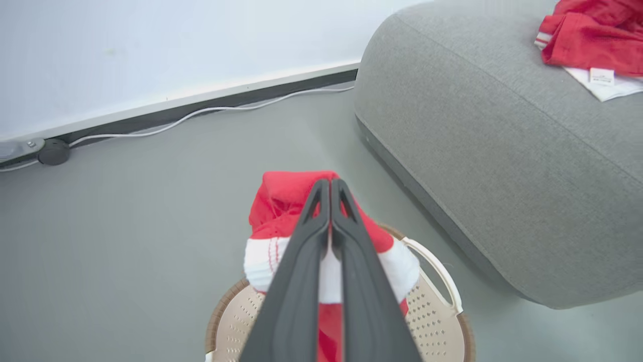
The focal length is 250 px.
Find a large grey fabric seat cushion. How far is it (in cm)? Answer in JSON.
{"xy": [514, 154], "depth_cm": 30.4}
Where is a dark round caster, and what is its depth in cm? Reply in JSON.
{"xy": [54, 152], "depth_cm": 52.6}
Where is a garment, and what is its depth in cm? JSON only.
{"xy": [590, 35], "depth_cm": 28.0}
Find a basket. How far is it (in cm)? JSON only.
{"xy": [436, 318], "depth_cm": 33.8}
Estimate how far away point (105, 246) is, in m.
0.451
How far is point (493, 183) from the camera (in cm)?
33.7
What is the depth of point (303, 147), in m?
0.642
